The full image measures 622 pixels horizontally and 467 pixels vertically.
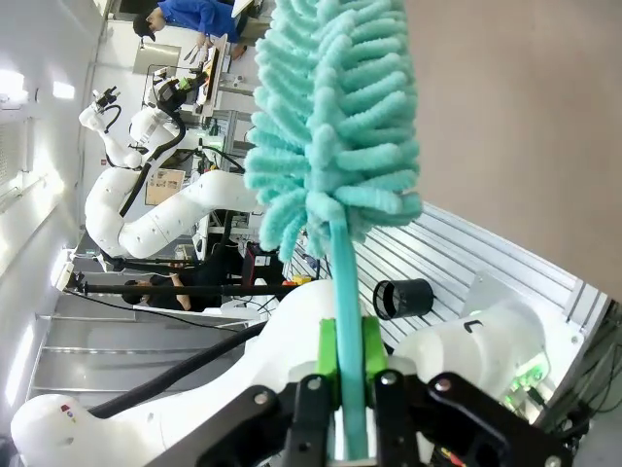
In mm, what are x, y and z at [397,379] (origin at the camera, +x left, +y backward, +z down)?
(-28, -99, 42)

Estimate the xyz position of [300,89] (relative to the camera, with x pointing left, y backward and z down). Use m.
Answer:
(0.001, -0.137, -0.063)

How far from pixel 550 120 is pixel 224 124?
7.800 feet

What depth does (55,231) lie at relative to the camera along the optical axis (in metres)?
3.944

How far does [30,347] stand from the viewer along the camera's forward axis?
2666 mm

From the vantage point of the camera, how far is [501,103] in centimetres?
39.9

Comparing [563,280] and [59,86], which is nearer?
[563,280]

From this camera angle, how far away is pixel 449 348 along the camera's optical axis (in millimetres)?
358

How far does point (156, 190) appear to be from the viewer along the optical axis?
3.241 meters

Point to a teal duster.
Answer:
(330, 127)

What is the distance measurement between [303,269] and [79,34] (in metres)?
4.769

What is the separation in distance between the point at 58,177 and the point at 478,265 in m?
4.995

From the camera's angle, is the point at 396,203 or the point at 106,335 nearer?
the point at 396,203

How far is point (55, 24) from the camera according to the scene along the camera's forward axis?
2.612 m

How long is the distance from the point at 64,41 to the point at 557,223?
4.798 metres

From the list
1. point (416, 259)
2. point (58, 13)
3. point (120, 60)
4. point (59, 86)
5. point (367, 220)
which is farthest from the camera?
point (120, 60)

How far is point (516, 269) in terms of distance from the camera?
0.478 meters

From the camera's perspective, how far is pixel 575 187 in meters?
0.310
